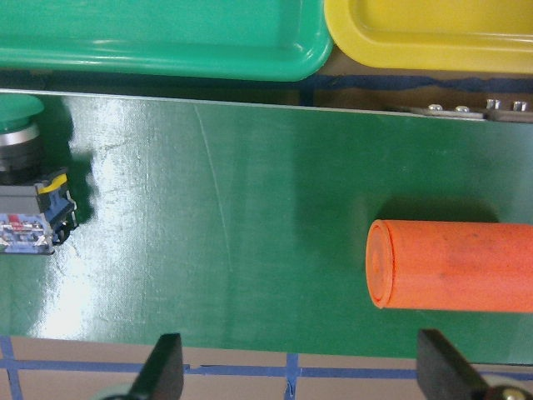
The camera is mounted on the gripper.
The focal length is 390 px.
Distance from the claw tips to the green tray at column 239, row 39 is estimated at 8 inches.
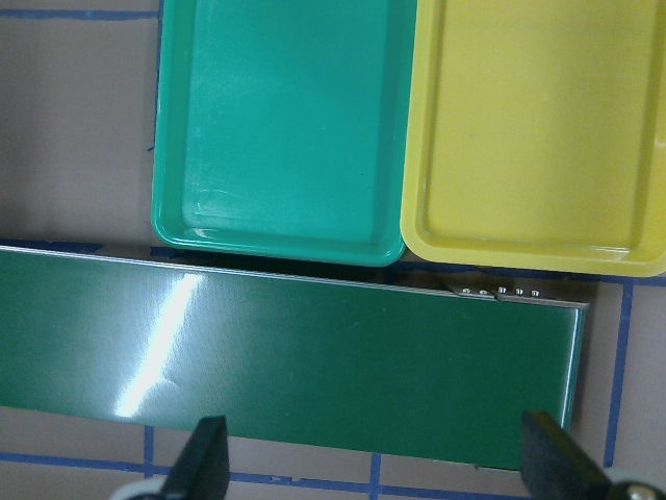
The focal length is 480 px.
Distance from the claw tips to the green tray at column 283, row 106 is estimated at 15 inches.
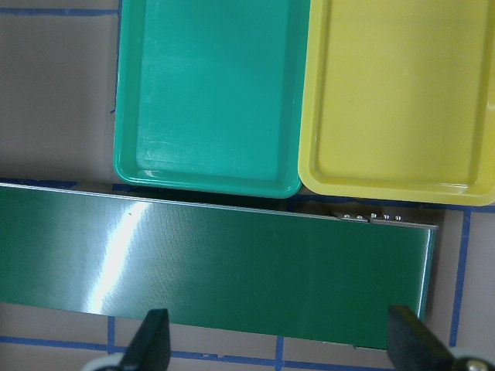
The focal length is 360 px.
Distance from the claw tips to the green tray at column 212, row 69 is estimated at 15 inches.
